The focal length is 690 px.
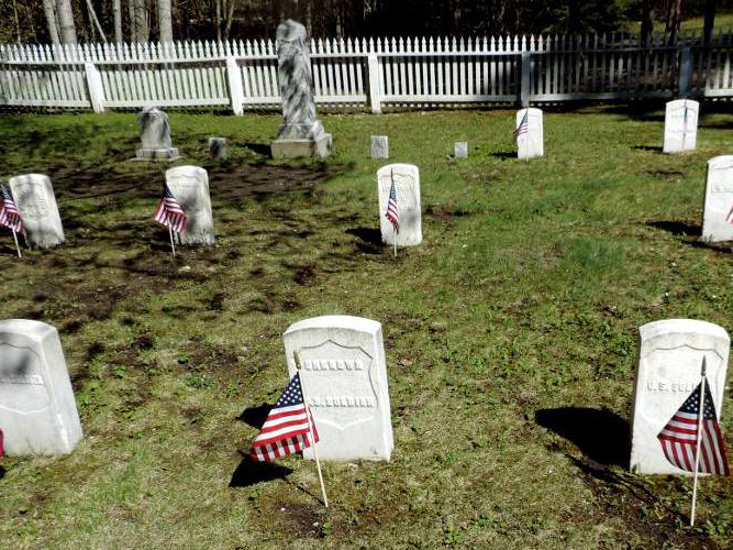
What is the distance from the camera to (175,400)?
22.0 feet

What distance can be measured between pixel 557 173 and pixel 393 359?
806 centimetres

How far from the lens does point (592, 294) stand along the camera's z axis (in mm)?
8544

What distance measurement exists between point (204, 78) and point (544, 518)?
1903 centimetres

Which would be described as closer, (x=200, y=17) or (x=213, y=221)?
(x=213, y=221)

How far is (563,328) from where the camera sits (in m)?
7.82

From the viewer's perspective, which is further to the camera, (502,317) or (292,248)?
(292,248)

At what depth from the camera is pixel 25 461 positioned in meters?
5.90

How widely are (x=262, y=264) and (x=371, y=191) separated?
399cm

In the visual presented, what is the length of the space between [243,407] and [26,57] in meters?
18.8

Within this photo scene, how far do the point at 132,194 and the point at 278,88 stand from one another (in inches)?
352

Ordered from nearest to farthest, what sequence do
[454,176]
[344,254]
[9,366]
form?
1. [9,366]
2. [344,254]
3. [454,176]

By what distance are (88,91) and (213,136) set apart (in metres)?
5.81

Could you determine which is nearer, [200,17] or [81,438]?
[81,438]

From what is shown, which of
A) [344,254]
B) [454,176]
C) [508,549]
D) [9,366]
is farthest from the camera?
[454,176]

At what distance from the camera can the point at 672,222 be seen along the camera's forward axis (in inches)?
424

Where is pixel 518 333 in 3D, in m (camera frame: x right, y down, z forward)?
(1.70, 0.66, 7.74)

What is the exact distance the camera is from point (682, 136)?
570 inches

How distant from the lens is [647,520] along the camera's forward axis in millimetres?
4891

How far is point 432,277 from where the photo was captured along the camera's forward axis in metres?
9.36

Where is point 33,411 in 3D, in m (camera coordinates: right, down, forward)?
(-2.83, 1.16, 5.79)

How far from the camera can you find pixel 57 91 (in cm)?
2131

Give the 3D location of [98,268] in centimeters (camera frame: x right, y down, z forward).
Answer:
(-384, -9, 978)
